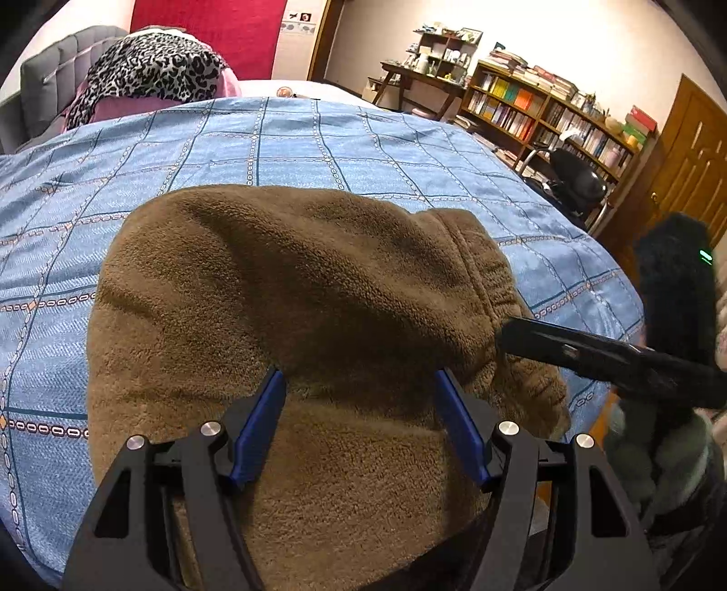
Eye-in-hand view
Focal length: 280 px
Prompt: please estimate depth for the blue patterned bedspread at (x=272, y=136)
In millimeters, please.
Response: About 462 mm.

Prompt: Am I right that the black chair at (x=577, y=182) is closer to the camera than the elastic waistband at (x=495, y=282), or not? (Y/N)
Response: N.

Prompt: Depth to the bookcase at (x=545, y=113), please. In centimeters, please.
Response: About 147.1 cm.

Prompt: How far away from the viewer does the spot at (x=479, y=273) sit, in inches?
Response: About 6.0 in.

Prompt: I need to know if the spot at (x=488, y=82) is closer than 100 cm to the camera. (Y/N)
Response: N.

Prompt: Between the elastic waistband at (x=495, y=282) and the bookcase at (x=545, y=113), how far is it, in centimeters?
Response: About 239.8 cm.

